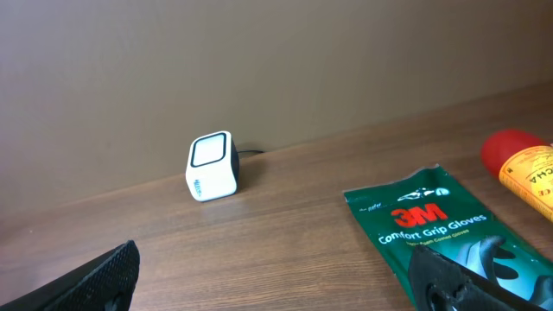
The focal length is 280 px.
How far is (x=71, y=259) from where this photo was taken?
0.488 m

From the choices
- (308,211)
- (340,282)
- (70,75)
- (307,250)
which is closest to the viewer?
(340,282)

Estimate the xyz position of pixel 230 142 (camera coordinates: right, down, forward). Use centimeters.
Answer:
(-8.5, -2.4, 54.7)

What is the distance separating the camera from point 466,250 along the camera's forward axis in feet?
0.876

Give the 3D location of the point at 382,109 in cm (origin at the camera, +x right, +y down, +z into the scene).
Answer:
(23.1, -9.6, 59.5)

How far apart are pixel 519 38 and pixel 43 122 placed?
39.99 inches

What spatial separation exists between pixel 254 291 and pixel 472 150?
381 millimetres

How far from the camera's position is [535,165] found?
29.0cm

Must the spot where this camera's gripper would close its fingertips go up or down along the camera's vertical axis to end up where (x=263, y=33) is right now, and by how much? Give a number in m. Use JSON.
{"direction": "up", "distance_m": 0.270}

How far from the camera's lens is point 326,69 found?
56.6 cm

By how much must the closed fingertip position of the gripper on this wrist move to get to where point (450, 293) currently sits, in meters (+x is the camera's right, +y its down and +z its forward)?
(0.047, 0.002, -0.021)

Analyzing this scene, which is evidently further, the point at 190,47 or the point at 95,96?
the point at 95,96

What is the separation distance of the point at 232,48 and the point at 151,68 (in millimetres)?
177

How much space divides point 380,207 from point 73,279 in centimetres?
34.2

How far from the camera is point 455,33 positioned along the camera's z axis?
0.525 meters

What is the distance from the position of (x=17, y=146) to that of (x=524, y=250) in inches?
37.63

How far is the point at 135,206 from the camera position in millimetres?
597

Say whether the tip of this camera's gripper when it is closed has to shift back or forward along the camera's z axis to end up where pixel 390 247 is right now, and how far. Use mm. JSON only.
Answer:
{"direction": "forward", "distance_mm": 196}

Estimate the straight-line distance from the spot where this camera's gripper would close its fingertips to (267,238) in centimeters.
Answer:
30.4

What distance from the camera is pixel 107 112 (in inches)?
24.67

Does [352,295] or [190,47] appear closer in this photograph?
[352,295]

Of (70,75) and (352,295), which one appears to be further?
(70,75)

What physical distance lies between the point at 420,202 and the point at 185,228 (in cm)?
35.9

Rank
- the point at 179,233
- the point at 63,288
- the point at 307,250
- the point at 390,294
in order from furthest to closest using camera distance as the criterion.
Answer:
the point at 179,233 → the point at 307,250 → the point at 390,294 → the point at 63,288

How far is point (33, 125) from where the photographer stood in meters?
0.648

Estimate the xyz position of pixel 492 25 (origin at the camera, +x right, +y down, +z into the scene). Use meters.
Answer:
(0.408, -0.240, 0.516)

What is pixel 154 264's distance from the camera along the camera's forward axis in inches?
16.11
